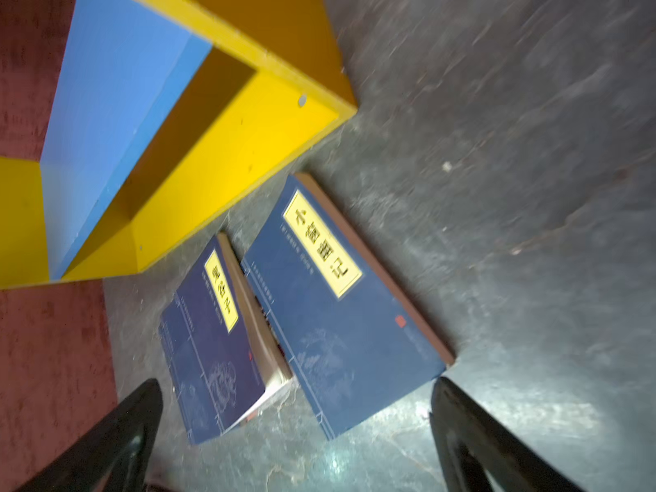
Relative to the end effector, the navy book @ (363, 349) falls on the right.
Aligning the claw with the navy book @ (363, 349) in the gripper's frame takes 0.06 m right and 0.08 m down.
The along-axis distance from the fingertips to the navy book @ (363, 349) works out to 0.09 m.
